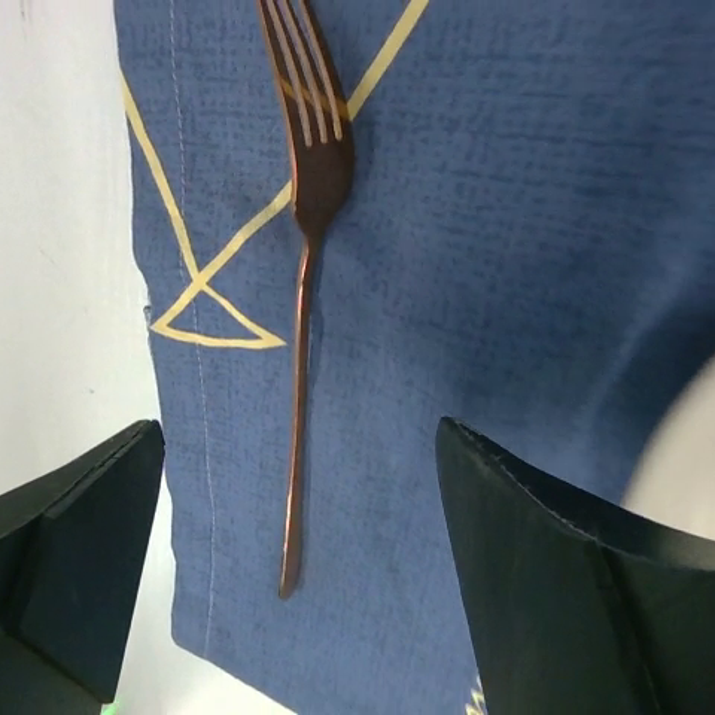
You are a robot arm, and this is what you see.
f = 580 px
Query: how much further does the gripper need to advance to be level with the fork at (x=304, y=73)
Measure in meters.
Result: 0.061 meters
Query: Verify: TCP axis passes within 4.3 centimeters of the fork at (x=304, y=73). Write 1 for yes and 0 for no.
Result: 0
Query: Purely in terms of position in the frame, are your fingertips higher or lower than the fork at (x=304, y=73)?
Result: lower
